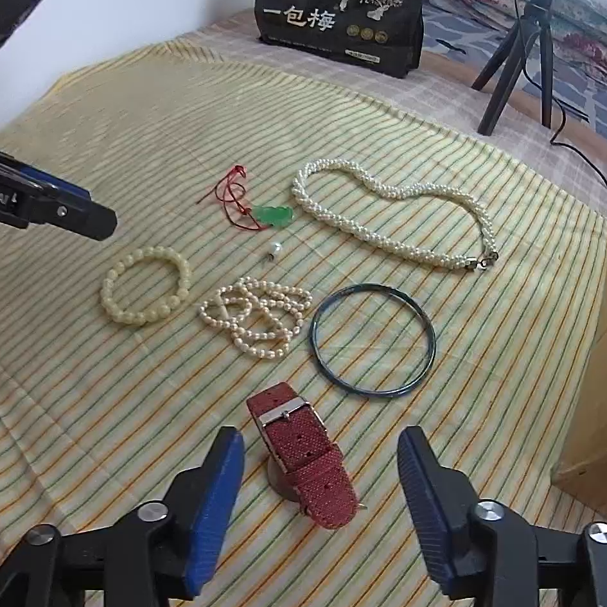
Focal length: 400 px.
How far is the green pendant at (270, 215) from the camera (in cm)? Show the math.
True size: about 2.7 cm
Opposite edges: (251, 215), (293, 217)
Size in pixels = sqrt((293 - 251)^2 + (217 - 215)^2) = 42 px
Distance from the camera = focal length * true size / size in pixels = 400 * 2.7 / 42 = 25.7 cm
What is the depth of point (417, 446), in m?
0.10
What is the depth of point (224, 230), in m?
0.25
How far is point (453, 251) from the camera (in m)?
0.25
